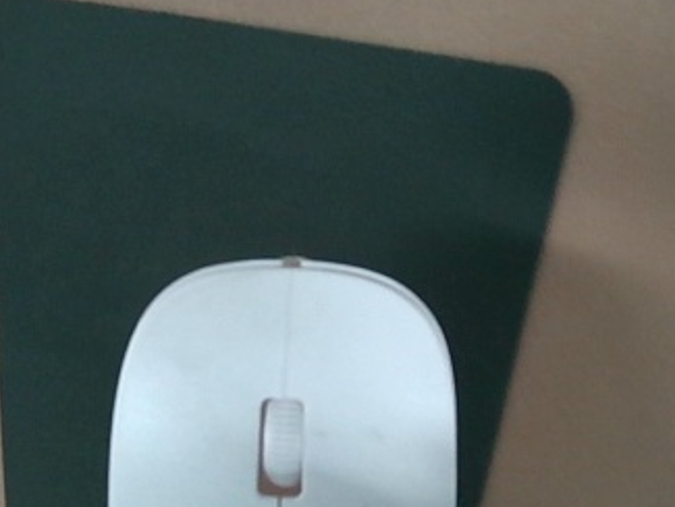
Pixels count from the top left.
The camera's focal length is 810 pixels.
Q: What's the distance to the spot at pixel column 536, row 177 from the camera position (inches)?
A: 8.0 in
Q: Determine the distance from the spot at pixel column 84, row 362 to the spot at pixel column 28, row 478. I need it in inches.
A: 2.2 in
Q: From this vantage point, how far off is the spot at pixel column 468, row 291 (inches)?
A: 8.5 in
